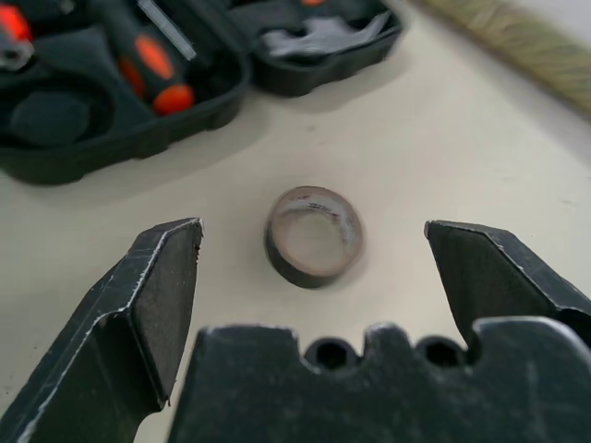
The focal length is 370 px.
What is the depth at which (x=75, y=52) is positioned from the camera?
0.616 feet

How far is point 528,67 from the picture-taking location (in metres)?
0.33

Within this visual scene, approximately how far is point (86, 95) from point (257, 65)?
0.10 m

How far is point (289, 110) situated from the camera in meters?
0.23

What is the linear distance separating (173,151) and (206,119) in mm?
26

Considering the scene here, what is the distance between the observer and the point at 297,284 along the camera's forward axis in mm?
179

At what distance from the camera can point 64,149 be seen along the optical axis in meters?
0.16

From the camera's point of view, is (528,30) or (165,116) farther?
(528,30)

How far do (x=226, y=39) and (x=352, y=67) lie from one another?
0.279 feet

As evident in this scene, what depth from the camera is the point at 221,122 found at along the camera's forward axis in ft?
0.68

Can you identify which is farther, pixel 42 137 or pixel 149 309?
pixel 42 137

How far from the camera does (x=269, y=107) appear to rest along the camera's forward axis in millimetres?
229

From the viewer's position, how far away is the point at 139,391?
0.210ft

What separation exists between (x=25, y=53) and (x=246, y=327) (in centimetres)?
21.0

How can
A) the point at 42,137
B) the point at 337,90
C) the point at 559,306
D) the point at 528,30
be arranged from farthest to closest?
the point at 528,30, the point at 337,90, the point at 42,137, the point at 559,306

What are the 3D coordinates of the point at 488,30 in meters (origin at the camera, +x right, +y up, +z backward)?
(0.175, 0.168, -0.330)

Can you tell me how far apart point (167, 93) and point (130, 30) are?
1.93 inches

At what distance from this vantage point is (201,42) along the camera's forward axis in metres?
0.22

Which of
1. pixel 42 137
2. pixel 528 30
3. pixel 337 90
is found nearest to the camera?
pixel 42 137

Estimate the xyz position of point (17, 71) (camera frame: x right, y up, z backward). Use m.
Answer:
(-0.138, 0.072, -0.179)

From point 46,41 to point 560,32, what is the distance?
0.38 m

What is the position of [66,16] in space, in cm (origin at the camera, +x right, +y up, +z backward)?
(-13.3, 11.6, -20.9)
